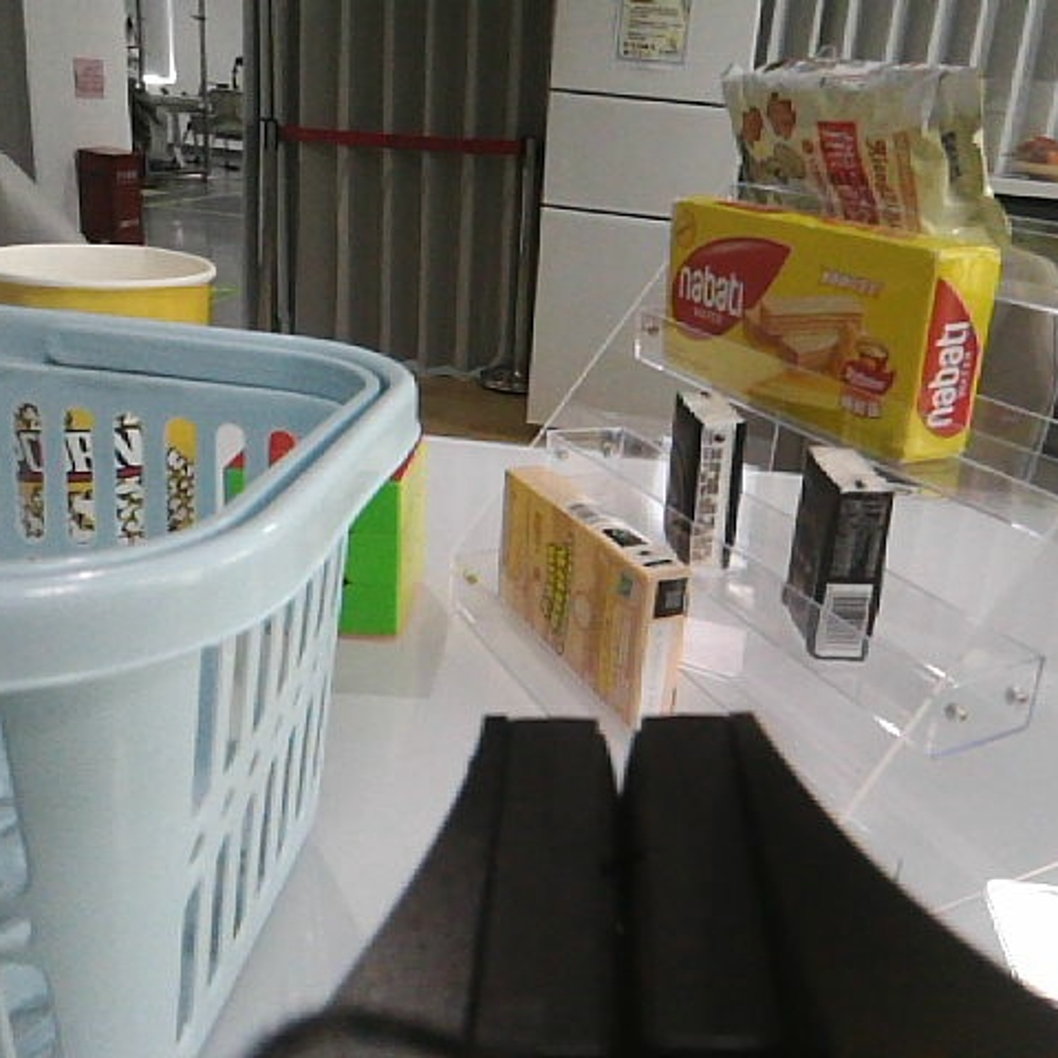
[request] Judging by the image, how wide do you think the pale yellow box at (849, 329) is?
A. 9 cm
B. 19 cm
C. 13 cm
[reply] A. 9 cm
[request] Estimate the true distance between the pale yellow box at (849, 329) and the basket at (117, 677).
A. 137 cm
B. 270 cm
C. 35 cm
D. 69 cm
[reply] C. 35 cm
[request] Give me the range from the camera to the basket at (117, 677).
A. 39 cm
B. 22 cm
C. 13 cm
[reply] B. 22 cm
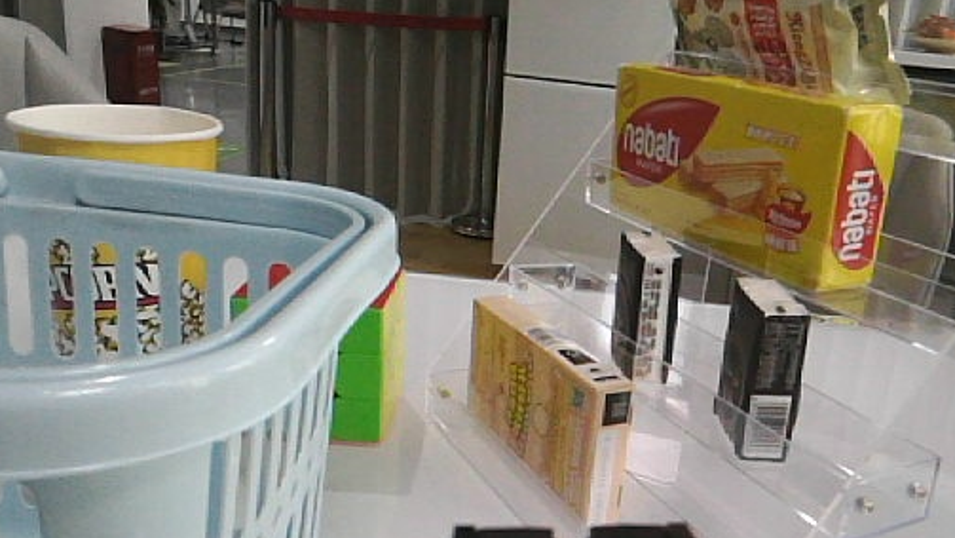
[request] Estimate the true distance between the pale yellow box at (773, 175) and the basket at (139, 430).
A. 97 cm
B. 35 cm
C. 49 cm
D. 69 cm
[reply] B. 35 cm
[request] Give me the range from the camera to the basket at (139, 430).
A. 14 cm
B. 10 cm
C. 7 cm
D. 21 cm
[reply] D. 21 cm
